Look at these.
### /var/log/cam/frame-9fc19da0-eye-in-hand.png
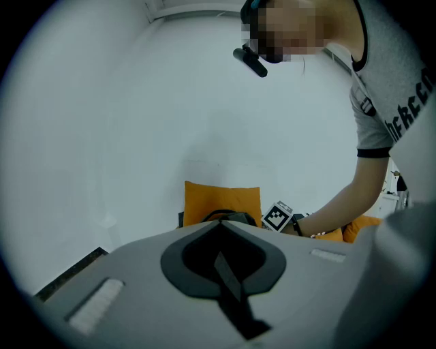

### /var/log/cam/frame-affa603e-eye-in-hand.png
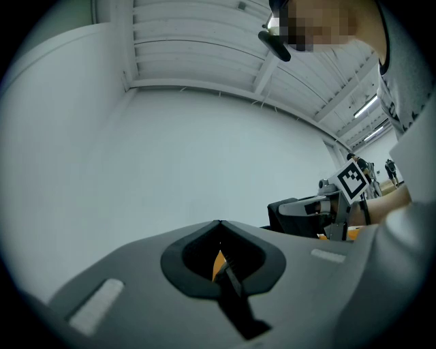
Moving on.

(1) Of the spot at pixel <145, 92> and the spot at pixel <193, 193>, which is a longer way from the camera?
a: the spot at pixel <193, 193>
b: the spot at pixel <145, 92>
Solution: b: the spot at pixel <145, 92>
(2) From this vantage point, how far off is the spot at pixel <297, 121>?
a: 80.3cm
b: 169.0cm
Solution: b: 169.0cm
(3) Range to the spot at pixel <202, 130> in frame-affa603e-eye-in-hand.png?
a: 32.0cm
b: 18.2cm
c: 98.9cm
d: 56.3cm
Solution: c: 98.9cm
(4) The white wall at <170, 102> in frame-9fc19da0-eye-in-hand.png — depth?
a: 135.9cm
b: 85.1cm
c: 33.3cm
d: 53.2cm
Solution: d: 53.2cm
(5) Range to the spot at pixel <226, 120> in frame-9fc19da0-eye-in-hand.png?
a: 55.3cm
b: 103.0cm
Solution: a: 55.3cm
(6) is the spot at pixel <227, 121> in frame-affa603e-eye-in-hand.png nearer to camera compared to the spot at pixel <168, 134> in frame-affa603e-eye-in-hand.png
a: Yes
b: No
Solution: b: No
